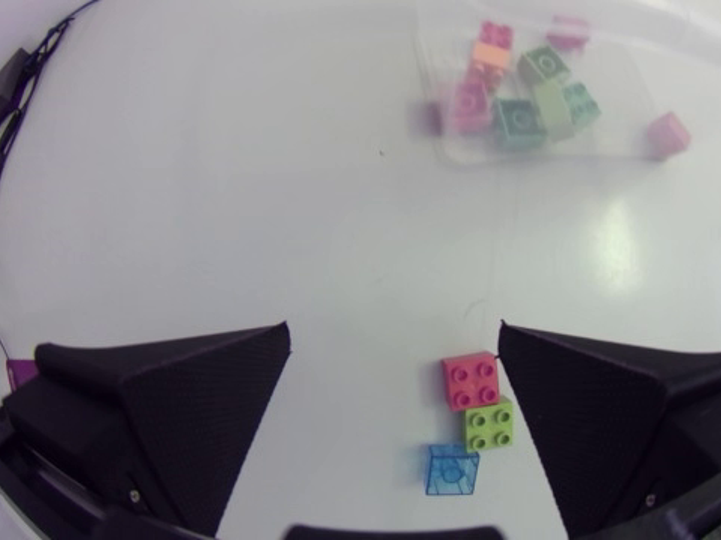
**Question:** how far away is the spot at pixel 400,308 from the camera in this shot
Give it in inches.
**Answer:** Maybe 9 in.

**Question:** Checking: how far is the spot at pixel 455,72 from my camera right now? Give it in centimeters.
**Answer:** Estimated at 23 cm.

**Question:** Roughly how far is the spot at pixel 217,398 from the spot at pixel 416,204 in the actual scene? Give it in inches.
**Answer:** Around 7 in.

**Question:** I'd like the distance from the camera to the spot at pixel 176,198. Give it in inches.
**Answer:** 9 in, roughly.

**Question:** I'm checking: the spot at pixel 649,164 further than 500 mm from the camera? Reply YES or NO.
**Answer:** NO.

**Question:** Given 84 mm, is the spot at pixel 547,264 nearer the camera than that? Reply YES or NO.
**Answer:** NO.

